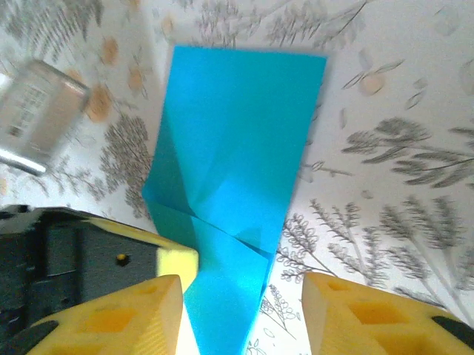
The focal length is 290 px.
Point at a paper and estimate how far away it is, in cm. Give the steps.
Location: (239, 107)
Edges: (191, 323), (251, 51)
Size in pixels = √((251 - 191)² + (323 - 51)²) = 279 px
True size ≈ 16.2 cm
Distance from the camera = focal length × true size / size in pixels = 290 × 16.2 / 279 = 16.8 cm
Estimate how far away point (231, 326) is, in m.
0.160
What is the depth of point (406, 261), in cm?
12.0
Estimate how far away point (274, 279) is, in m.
0.149
